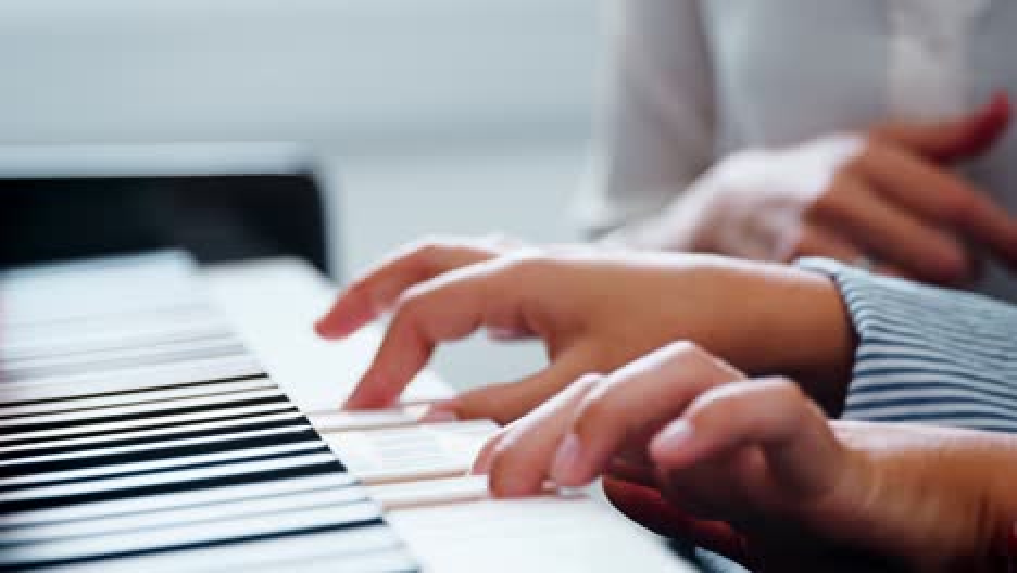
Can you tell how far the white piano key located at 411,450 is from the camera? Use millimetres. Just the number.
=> 652
